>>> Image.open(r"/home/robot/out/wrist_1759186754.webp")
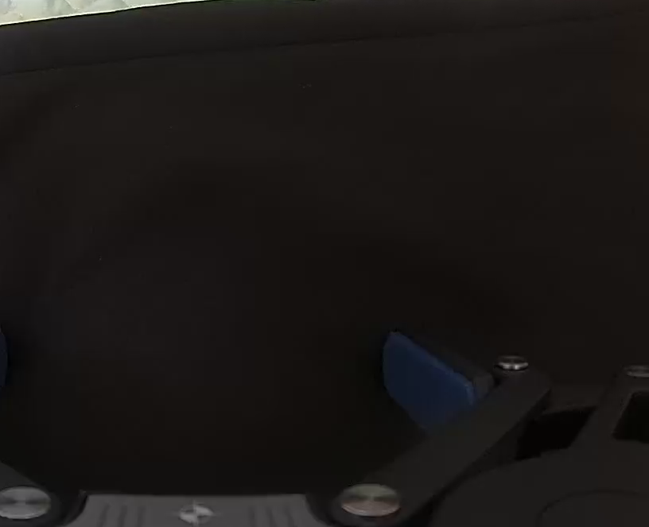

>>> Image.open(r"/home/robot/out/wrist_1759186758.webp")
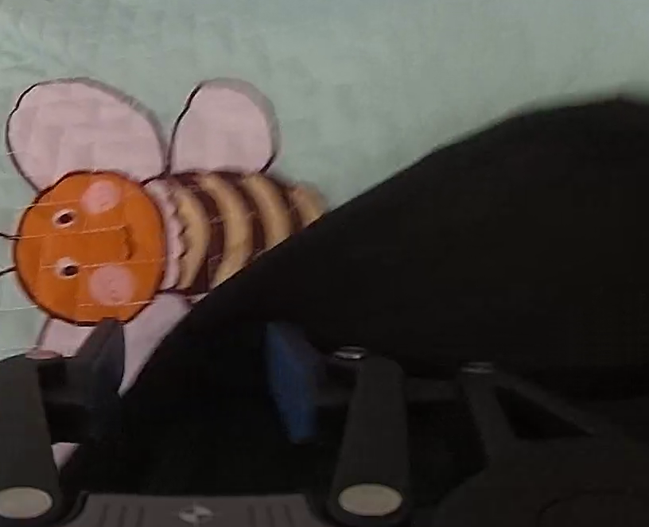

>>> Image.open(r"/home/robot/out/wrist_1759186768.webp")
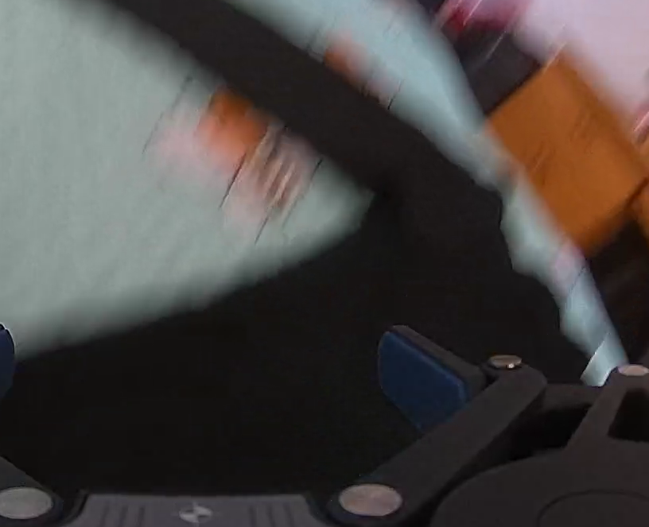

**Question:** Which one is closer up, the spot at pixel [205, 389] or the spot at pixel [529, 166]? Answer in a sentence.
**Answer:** The spot at pixel [205, 389] is nearer the lens.

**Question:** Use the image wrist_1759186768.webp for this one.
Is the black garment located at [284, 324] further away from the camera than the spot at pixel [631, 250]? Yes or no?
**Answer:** no

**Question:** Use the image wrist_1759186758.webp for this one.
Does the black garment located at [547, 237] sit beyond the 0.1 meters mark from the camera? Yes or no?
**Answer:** yes

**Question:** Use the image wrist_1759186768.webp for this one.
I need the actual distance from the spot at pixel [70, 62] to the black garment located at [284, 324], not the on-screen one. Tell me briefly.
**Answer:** Straight line: 0.179 meters.

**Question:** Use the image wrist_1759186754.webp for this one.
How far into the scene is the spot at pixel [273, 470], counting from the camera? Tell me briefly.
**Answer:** 0.148 meters, roughly.

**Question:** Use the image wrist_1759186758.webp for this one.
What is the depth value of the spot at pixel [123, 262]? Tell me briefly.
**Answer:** Somewhere near 0.190 meters.

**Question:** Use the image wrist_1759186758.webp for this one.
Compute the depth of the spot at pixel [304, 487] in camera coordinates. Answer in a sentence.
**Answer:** I'd say 0.141 meters.

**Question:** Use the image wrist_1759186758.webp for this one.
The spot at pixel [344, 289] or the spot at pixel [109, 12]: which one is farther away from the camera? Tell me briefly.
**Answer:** The spot at pixel [109, 12], I'd say.

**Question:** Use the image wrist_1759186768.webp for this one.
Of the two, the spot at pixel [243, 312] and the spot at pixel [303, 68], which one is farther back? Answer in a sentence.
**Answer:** The spot at pixel [303, 68] is further away.

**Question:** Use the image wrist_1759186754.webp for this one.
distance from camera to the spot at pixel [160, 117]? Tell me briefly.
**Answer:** Estimated at 0.160 meters.

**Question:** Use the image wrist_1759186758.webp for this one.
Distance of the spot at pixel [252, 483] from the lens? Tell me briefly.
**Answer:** Approximately 0.138 meters.

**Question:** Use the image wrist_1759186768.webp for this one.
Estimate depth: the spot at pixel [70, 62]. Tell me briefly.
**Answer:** 0.285 meters or so.

